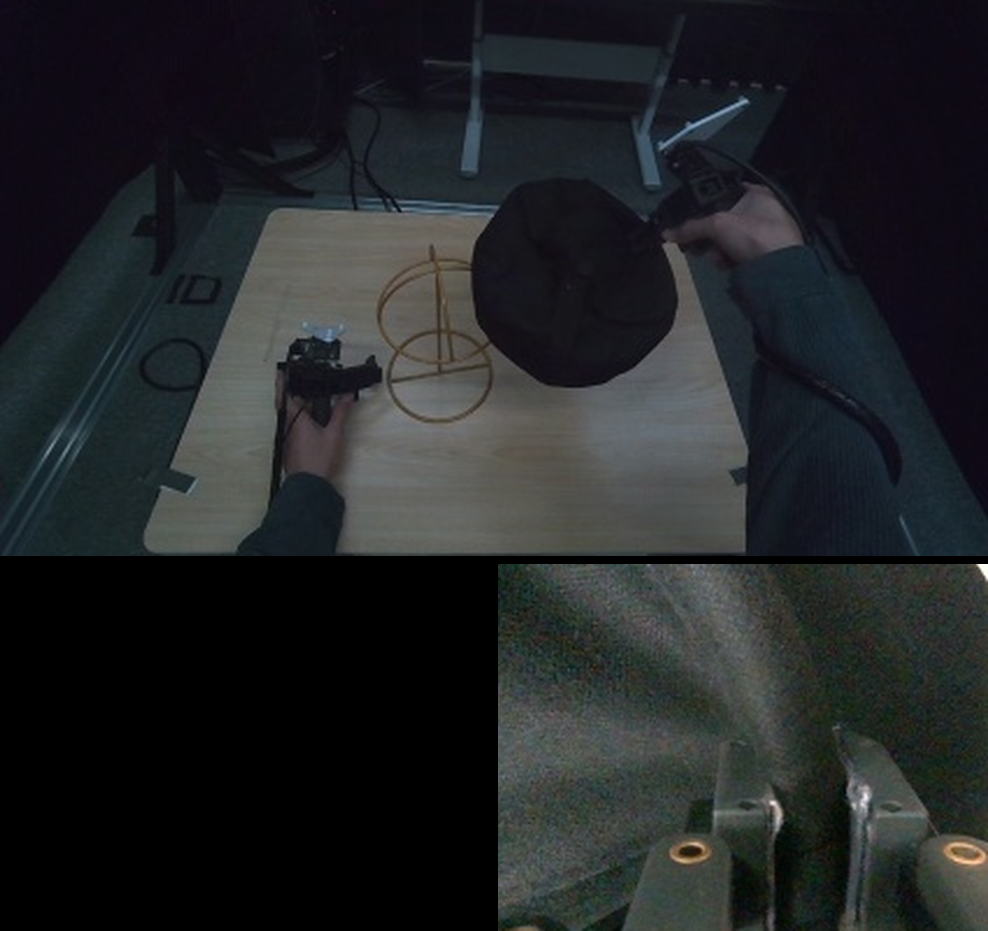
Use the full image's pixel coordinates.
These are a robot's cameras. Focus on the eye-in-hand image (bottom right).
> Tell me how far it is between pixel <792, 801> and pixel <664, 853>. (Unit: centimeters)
2.6cm
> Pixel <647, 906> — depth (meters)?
0.063m
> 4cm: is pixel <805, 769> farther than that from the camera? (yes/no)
yes
